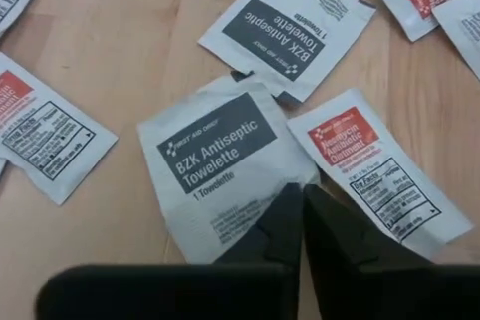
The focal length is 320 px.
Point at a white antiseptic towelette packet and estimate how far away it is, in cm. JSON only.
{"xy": [225, 156], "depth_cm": 9.8}
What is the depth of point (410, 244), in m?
0.087
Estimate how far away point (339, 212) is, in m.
0.082
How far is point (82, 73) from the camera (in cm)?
10.4
